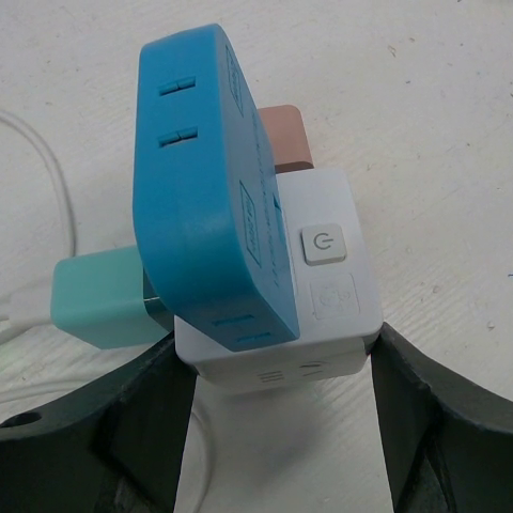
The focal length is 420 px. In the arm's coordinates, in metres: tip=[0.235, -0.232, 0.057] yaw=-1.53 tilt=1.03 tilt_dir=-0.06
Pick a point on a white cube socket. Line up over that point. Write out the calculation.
White cube socket: at (330, 278)
Spot straight below the gripper: (287, 328)
Error right in the image ≈ 0.009 m
Error up in the image ≈ 0.014 m
Image right, in the arm's axes = (cos(yaw), sin(yaw)) = (cos(-1.53), sin(-1.53)) = (0.041, -0.999)
Image up, in the arm's axes = (-sin(yaw), cos(yaw)) = (0.999, 0.041)
Move = error right * image right + error up * image up = 0.009 * (0.041, -0.999) + 0.014 * (0.999, 0.041) = (0.014, -0.008) m
Target = tip + move = (0.235, -0.232) + (0.014, -0.008) = (0.249, -0.240) m
Length of the move = sqrt(0.014^2 + (-0.008)^2) = 0.016 m
Lined up before moving (within 0.02 m)? 0.016 < 0.02, so yes
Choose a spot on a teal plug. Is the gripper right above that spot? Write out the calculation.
Teal plug: at (100, 299)
Spot straight below the gripper: (287, 328)
Error right in the image ≈ -0.063 m
Error up in the image ≈ 0.009 m
Image right, in the arm's axes = (cos(yaw), sin(yaw)) = (cos(-1.53), sin(-1.53)) = (0.041, -0.999)
Image up, in the arm's axes = (-sin(yaw), cos(yaw)) = (0.999, 0.041)
Move = error right * image right + error up * image up = -0.063 * (0.041, -0.999) + 0.009 * (0.999, 0.041) = (0.006, 0.063) m
Target = tip + move = (0.235, -0.232) + (0.006, 0.063) = (0.241, -0.169) m
Length of the move = sqrt(0.006^2 + 0.063^2) = 0.063 m
Lined up (within 0.02 m)? 0.063 >= 0.02, so no
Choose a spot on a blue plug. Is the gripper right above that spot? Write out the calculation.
Blue plug: at (202, 182)
Spot straight below the gripper: (287, 328)
Error right in the image ≈ -0.026 m
Error up in the image ≈ 0.025 m
Image right, in the arm's axes = (cos(yaw), sin(yaw)) = (cos(-1.53), sin(-1.53)) = (0.041, -0.999)
Image up, in the arm's axes = (-sin(yaw), cos(yaw)) = (0.999, 0.041)
Move = error right * image right + error up * image up = -0.026 * (0.041, -0.999) + 0.025 * (0.999, 0.041) = (0.024, 0.027) m
Target = tip + move = (0.235, -0.232) + (0.024, 0.027) = (0.259, -0.205) m
Length of the move = sqrt(0.024^2 + 0.027^2) = 0.036 m
Lined up (within 0.02 m)? 0.036 >= 0.02, so no
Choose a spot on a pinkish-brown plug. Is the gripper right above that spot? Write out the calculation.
Pinkish-brown plug: at (288, 134)
Spot straight below the gripper: (287, 328)
Error right in the image ≈ -0.001 m
Error up in the image ≈ 0.074 m
Image right, in the arm's axes = (cos(yaw), sin(yaw)) = (cos(-1.53), sin(-1.53)) = (0.041, -0.999)
Image up, in the arm's axes = (-sin(yaw), cos(yaw)) = (0.999, 0.041)
Move = error right * image right + error up * image up = -0.001 * (0.041, -0.999) + 0.074 * (0.999, 0.041) = (0.074, 0.004) m
Target = tip + move = (0.235, -0.232) + (0.074, 0.004) = (0.309, -0.228) m
Length of the move = sqrt(0.074^2 + 0.004^2) = 0.074 m
Lined up (within 0.02 m)? 0.074 >= 0.02, so no
